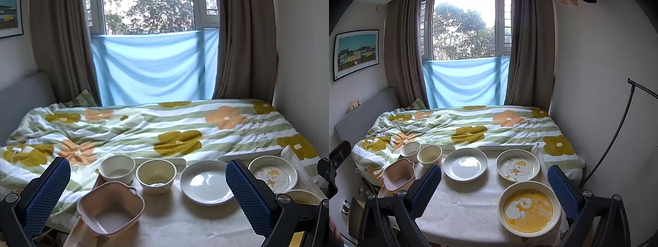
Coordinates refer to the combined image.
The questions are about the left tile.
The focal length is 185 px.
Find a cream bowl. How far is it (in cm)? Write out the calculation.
Pixel: (156, 176)
Edge pixels: (135, 177), (175, 177)
Apparent size = 175 - 135 = 40 px
Real size ≈ 11.8 cm
Depth = focal length · real size / apparent size = 185 · 11.8 / 40 = 54.6 cm
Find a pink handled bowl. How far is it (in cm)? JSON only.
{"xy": [111, 208], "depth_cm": 46.4}
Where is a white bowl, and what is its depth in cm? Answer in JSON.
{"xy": [116, 169], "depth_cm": 60.4}
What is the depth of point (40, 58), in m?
1.486
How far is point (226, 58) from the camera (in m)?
1.397
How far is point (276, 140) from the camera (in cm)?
93.6
